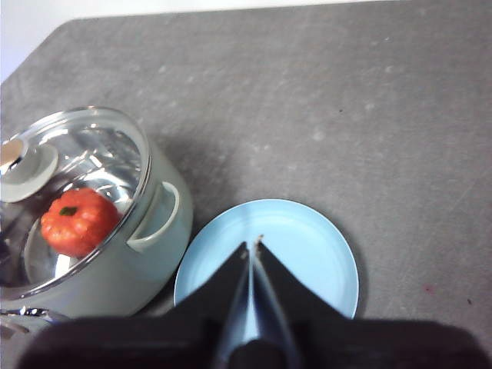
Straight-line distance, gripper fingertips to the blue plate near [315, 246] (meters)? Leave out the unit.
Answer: 0.278
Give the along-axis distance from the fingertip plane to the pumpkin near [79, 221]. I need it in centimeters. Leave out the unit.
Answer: 21.8
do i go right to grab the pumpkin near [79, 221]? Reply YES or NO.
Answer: NO.
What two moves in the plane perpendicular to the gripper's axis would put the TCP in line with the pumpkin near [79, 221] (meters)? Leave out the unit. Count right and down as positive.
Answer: [-0.184, 0.101]
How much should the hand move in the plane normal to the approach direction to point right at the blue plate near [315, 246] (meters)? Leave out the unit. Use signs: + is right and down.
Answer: [0.074, 0.139]
